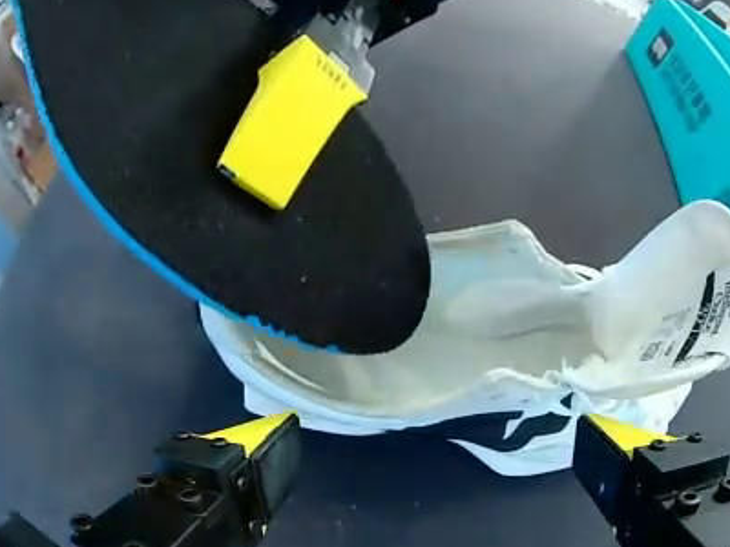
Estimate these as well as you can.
**Tell me the distance between the camera and the spot at pixel (583, 505).**
The distance from the camera to the spot at pixel (583, 505) is 18.8 cm.

**does the spot at pixel (721, 154) sit closer to the lens than the spot at pixel (362, 174) does
(Y/N)**
N

**What's the distance from my viewpoint to the spot at pixel (400, 318)?**
The range from the camera to the spot at pixel (400, 318) is 12.2 cm.

**Which object has the greater depth, the spot at pixel (542, 292) or the spot at pixel (533, 146)?**
Between the spot at pixel (542, 292) and the spot at pixel (533, 146), the greater distance from the camera belongs to the spot at pixel (533, 146).

**How far off is the spot at pixel (271, 90) from whoever took this picture?**
The estimated depth of the spot at pixel (271, 90) from the camera is 8.3 cm.

